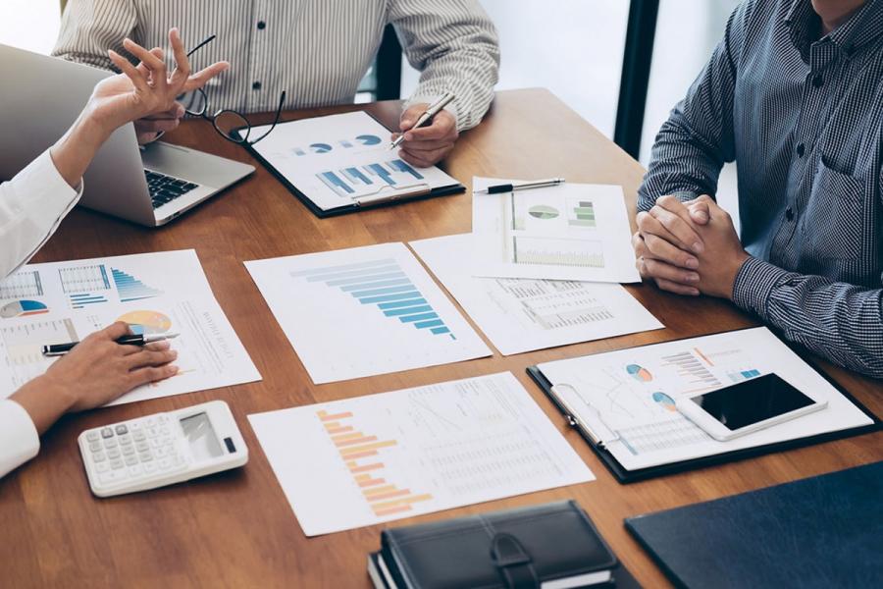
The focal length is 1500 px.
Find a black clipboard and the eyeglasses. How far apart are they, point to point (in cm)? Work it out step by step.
Black clipboard: pixel (353, 205), depth ≈ 192.0 cm
Eyeglasses: pixel (225, 116), depth ≈ 218.9 cm
Offset across the image ≈ 24.9 cm
Depth offset = 218.9 - 192.0 = 26.9 cm
Distance = √(offset across the image² + depth offset²) = √(24.9² + 26.9²) = 36.7 cm
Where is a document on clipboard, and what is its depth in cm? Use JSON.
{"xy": [673, 374], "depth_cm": 162.0}
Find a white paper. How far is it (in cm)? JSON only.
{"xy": [413, 452], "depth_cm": 147.7}
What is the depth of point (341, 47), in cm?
233.3
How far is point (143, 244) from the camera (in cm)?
180.6
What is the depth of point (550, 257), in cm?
183.4
